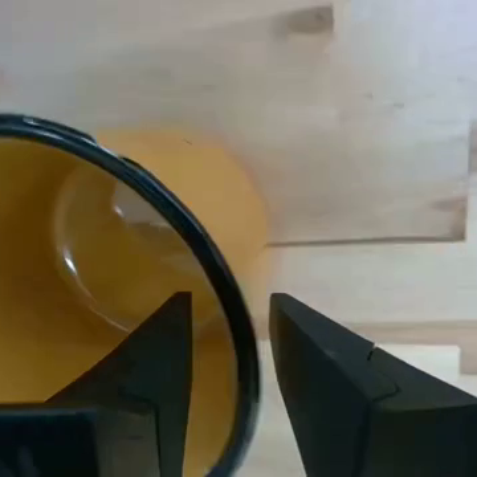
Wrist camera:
- How far forward until the jaws are level with the yellow mug @ 44,265 in metres? Tell me briefly.
- About 0.074 m along the axis.
- What is the lateral distance, with direction, from the gripper tips to the yellow mug @ 44,265 in metres? Tell me briefly.
- From here, 0.079 m left.
